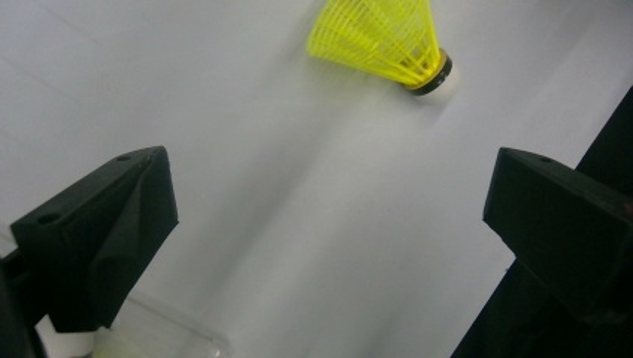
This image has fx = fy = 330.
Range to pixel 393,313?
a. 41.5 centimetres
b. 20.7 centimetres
b
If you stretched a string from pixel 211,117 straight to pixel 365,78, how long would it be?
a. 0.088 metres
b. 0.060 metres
a
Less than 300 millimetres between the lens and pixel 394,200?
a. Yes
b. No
a
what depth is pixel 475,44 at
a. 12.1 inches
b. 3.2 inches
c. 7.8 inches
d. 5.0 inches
c
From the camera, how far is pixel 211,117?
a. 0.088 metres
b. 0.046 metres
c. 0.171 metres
c
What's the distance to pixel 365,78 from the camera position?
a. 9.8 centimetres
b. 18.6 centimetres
b
